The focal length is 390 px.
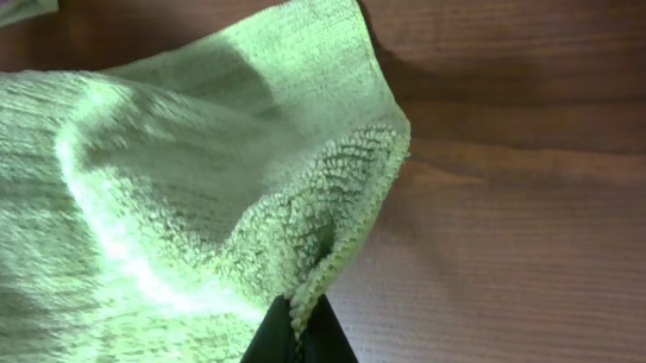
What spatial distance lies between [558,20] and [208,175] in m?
0.225

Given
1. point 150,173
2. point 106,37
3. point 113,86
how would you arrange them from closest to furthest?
point 150,173 → point 113,86 → point 106,37

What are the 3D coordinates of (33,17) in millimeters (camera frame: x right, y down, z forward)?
(-257, -146, 325)

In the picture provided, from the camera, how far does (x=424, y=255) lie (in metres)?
0.232

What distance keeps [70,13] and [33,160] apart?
0.158m

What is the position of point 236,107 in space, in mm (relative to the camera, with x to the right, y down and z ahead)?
(-60, -51, 264)

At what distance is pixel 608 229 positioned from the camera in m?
0.215

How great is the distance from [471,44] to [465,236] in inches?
4.59

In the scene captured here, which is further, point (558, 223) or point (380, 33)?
point (380, 33)

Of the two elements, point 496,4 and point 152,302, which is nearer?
point 152,302

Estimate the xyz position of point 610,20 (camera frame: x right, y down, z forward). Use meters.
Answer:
(0.162, -0.091, 0.228)

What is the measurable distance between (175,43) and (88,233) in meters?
0.154

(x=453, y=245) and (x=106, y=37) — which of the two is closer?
(x=453, y=245)

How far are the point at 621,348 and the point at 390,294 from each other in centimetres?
11.7

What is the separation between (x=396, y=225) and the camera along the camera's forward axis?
0.780 feet

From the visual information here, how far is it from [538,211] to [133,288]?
239mm

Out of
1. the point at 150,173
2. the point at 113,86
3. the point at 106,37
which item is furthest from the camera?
the point at 106,37

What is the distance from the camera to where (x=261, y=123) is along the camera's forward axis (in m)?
0.256

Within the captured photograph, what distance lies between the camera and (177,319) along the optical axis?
22.1cm

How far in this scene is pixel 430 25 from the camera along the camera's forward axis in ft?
0.816

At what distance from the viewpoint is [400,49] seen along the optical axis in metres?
0.251

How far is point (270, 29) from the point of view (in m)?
0.269

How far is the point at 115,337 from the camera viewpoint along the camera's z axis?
221 mm
